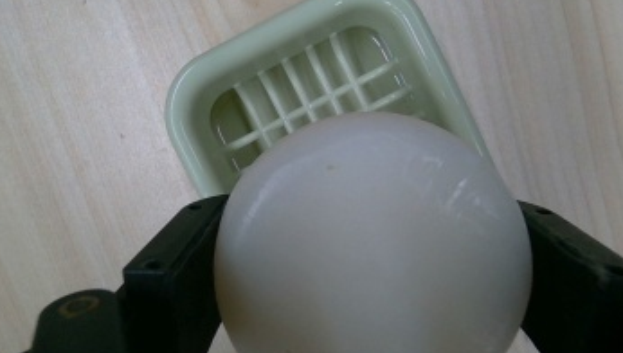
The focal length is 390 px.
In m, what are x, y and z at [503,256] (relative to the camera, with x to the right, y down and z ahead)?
(0.037, 0.015, 0.073)

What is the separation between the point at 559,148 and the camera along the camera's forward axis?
0.150m

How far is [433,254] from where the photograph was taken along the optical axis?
2.79 inches

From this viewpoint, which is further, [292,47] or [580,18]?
[580,18]

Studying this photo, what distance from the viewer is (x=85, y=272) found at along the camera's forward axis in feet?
0.515

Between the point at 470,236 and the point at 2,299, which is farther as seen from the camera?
the point at 2,299

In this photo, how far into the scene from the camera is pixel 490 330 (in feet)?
0.243

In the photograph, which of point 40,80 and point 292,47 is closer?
point 292,47

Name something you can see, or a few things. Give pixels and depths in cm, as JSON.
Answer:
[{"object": "white ball", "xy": [373, 253], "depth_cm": 7.1}, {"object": "small pale green square tray", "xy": [188, 87], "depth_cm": 12.0}]

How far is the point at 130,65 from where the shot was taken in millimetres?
151

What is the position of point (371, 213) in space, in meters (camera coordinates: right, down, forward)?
(0.011, 0.007, 0.070)

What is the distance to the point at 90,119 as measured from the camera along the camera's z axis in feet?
0.500

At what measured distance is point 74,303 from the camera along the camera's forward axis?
66mm

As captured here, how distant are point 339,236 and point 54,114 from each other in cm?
13.6

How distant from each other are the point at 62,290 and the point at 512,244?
16.6 centimetres

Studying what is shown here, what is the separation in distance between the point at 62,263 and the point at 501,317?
0.160 metres

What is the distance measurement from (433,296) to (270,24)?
0.091 meters

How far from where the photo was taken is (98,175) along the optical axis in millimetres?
154
